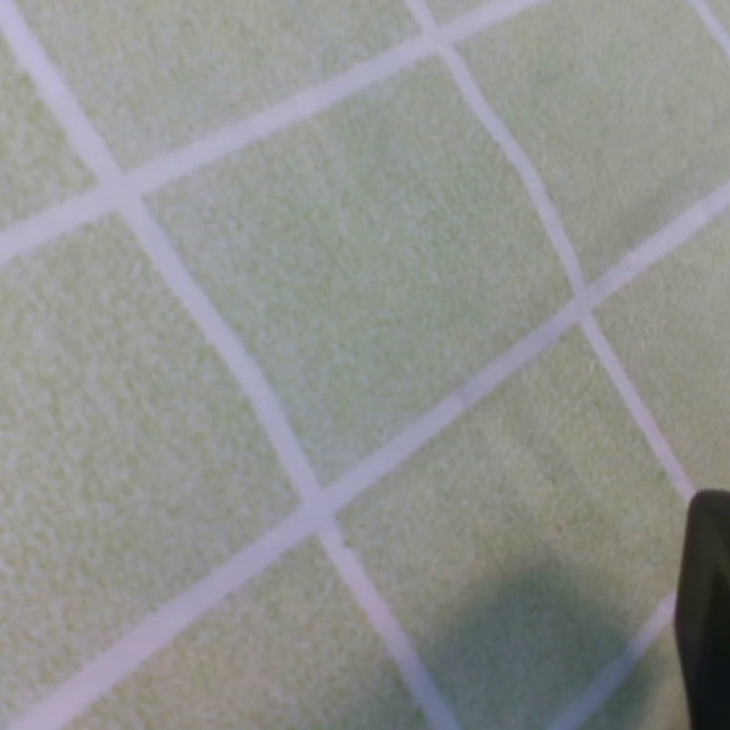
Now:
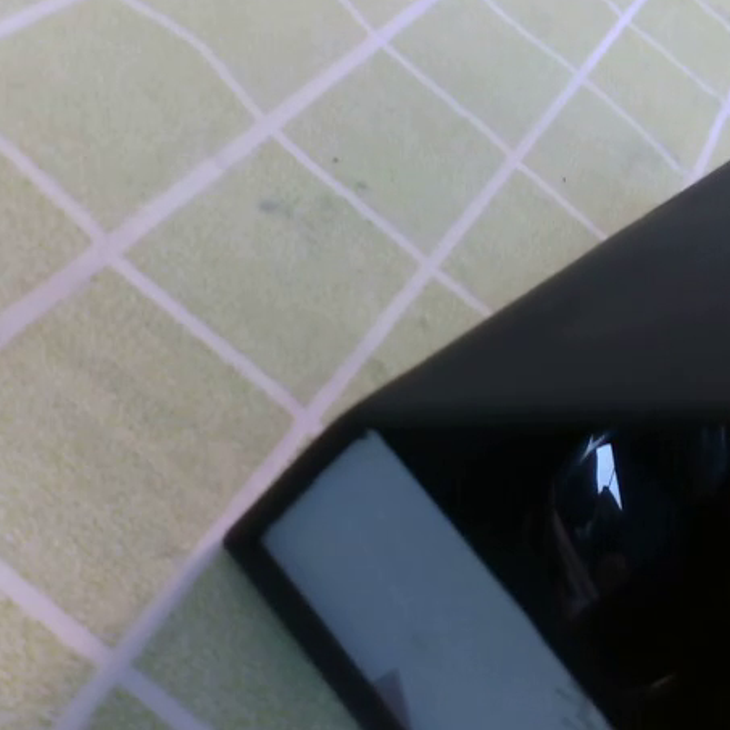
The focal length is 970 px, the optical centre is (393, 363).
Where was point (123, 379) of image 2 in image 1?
[564, 469]
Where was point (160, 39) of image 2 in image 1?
[690, 30]
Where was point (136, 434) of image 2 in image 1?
[563, 537]
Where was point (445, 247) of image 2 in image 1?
out of view
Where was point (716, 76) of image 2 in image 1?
out of view
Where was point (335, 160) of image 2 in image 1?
out of view
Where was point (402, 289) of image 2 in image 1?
out of view
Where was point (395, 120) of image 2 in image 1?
out of view
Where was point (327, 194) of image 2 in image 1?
out of view
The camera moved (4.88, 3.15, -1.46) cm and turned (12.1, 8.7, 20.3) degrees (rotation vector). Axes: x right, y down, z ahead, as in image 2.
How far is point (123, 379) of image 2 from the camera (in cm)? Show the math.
Match in image 1: (564, 469)
Lens distortion: small
With the camera's turn undone = (564, 469) rotated by (-12.1, -8.7, -20.3) degrees = (485, 634)
Shift in x = 485 - 123 = 362 px
Pixels from centre = 485 - 393 = 92 px
Depth = (focal length * move right - pixels from centre * move ahead) / shift = (970 * 4.88 - 92 * (-1.46)) / 362 = (4733.6 - (-134.32)) / 362 = 4867.92 / 362 = 13.4 cm
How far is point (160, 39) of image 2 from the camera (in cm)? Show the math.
Match in image 1: (690, 30)
Lens distortion: small
With the camera's turn undone = (690, 30) rotated by (-12.1, -8.7, -20.3) degrees = (438, 199)
Shift in x = 438 - 160 = 278 px
Pixels from centre = 438 - 393 = 45 px
Depth = (focal length * move right - pixels from centre * move ahead) / shift = (970 * 4.88 - 45 * (-1.46)) / 278 = (4733.6 - (-65.7)) / 278 = 4799.3 / 278 = 17.3 cm
